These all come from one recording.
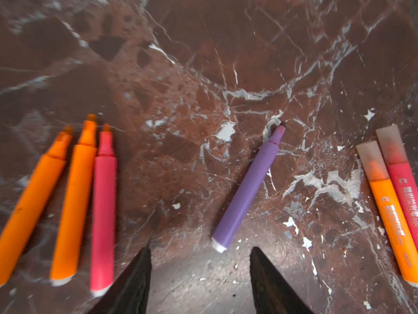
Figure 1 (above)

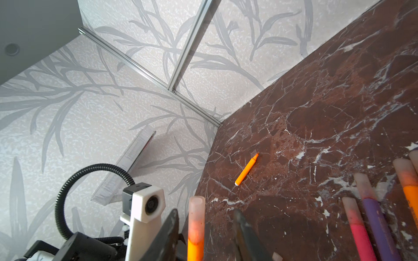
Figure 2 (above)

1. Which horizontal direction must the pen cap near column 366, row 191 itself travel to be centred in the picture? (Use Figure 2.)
left
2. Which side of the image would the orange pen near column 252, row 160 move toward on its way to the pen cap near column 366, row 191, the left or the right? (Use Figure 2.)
right
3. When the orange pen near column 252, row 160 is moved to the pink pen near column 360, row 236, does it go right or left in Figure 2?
right
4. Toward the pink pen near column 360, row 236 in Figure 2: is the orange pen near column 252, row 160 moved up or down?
down
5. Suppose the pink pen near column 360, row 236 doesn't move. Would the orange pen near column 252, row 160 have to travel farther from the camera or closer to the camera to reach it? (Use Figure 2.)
closer
